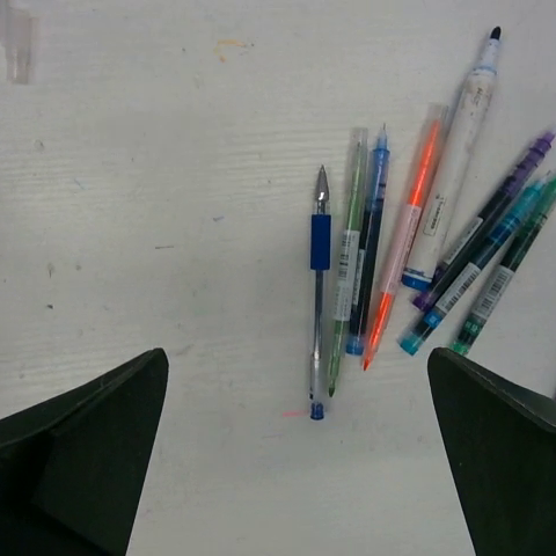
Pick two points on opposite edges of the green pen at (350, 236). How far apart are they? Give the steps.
True size ≈ 14.5 cm
Opposite edges: (333, 394), (362, 128)
Apparent size = √((362 − 333)² + (394 − 128)²) = 268 px
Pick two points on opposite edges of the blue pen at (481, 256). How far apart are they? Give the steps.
True size ≈ 12.1 cm
Opposite edges: (404, 350), (548, 176)
Apparent size = √((548 − 404)² + (350 − 176)²) = 226 px
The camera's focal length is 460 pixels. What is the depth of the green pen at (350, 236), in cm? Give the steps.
Depth = focal length × true size / apparent size = 460 × 14.5 / 268 = 24.9 cm
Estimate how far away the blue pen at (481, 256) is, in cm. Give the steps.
Depth = focal length × true size / apparent size = 460 × 12.1 / 226 = 24.6 cm
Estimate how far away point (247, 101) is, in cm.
23.5
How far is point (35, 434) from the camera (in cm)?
8.0
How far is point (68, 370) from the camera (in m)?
0.25
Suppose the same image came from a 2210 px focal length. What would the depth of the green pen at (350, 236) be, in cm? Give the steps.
Depth = focal length × true size / apparent size = 2210 × 14.5 / 268 = 119.6 cm
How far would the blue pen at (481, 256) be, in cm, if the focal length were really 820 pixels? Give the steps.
Depth = focal length × true size / apparent size = 820 × 12.1 / 226 = 43.9 cm
